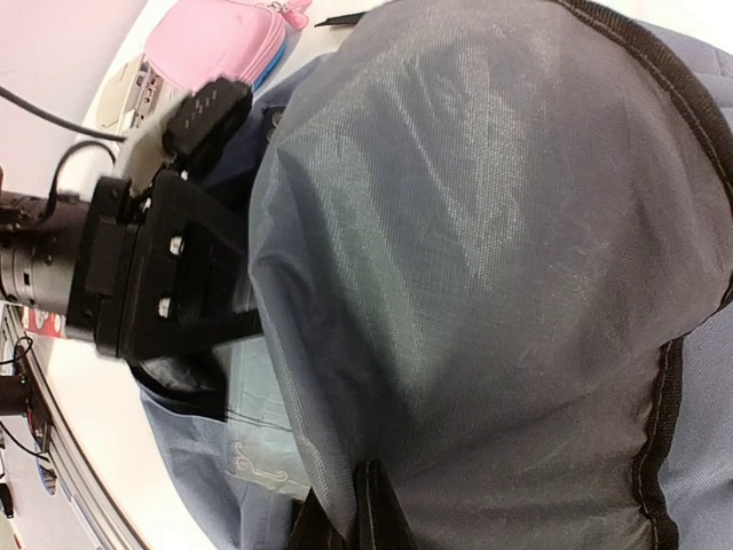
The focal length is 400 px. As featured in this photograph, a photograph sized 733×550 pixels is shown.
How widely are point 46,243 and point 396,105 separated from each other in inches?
6.16

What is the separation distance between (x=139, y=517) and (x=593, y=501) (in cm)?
40.5

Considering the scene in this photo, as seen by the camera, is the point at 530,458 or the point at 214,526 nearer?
the point at 530,458

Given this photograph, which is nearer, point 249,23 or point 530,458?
point 530,458

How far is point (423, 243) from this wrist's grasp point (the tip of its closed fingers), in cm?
7.1

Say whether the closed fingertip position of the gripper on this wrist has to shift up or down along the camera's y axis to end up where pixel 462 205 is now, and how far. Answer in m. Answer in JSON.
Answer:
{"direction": "up", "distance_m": 0.074}

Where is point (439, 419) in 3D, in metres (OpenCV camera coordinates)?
(0.029, 0.051, 0.132)

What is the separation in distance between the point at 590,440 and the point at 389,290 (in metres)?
0.12

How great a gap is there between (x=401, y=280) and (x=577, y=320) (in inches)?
2.77

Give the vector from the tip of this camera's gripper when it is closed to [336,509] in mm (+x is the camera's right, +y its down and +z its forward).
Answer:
(-7, -4, -23)

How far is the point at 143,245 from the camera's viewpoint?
11.8cm

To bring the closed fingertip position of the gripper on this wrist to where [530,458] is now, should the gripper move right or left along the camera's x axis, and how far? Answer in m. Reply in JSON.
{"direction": "right", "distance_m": 0.076}

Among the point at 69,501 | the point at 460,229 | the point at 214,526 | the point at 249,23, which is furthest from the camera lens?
the point at 69,501

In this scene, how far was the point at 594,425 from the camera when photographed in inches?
5.99

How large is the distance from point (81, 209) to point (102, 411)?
0.32 m

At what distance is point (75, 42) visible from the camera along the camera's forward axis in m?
0.44

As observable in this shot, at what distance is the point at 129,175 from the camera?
5.99 inches

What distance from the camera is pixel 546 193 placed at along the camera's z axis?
0.409 ft

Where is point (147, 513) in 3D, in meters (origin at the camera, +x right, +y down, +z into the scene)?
(-0.211, 0.237, 0.306)

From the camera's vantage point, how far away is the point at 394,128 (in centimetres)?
12.4

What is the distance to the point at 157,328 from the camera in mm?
118

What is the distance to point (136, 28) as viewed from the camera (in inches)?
18.93

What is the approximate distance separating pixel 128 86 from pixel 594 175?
49.0 centimetres

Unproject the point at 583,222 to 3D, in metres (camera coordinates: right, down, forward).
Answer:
(0.082, -0.019, 0.128)

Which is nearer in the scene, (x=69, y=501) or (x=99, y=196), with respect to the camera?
(x=99, y=196)

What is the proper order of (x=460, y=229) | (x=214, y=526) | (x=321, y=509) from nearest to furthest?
(x=321, y=509)
(x=460, y=229)
(x=214, y=526)

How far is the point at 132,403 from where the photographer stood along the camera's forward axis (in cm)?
32.8
